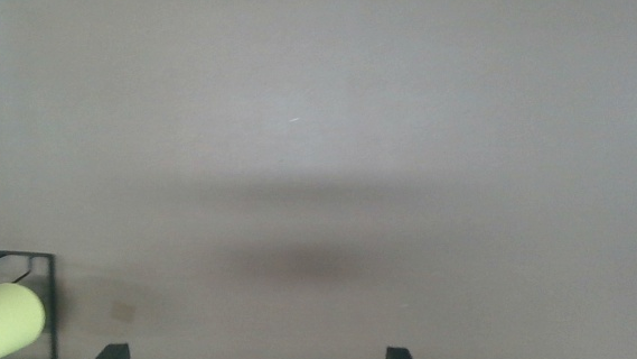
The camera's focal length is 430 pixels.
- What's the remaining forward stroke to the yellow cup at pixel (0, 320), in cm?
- 25.6 centimetres
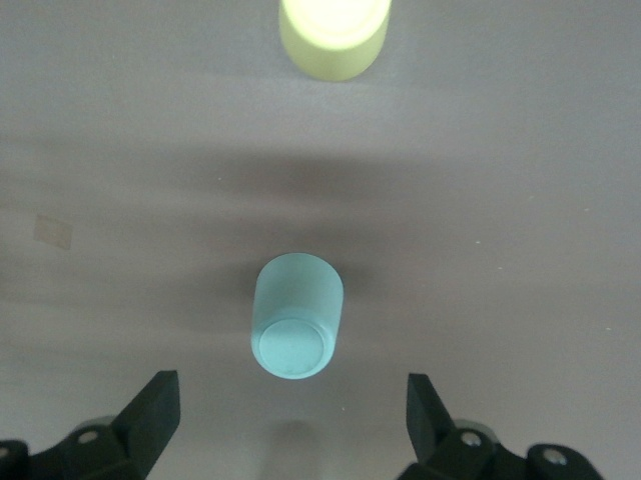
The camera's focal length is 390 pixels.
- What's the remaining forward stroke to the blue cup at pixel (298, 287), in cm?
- 11.7 centimetres
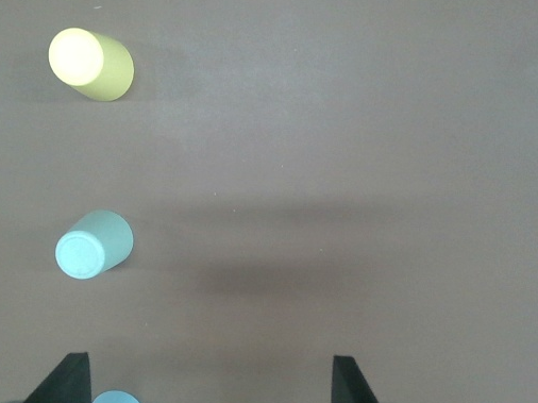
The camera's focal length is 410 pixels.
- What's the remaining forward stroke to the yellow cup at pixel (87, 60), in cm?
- 27.6 centimetres
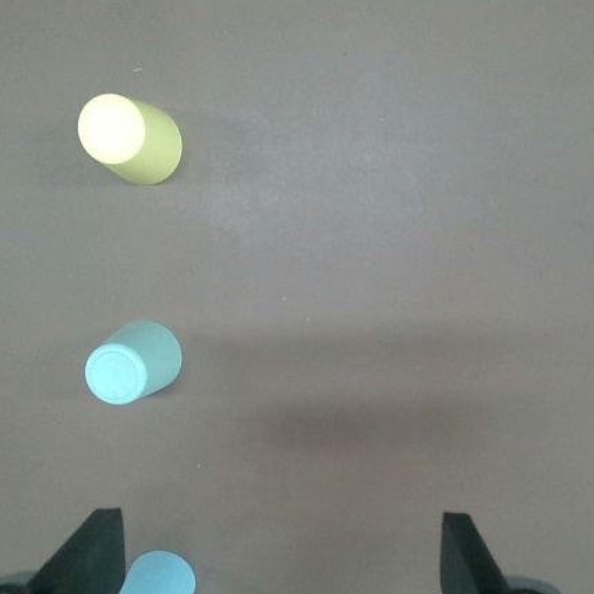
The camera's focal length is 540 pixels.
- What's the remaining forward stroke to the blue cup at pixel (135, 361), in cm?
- 31.7 centimetres
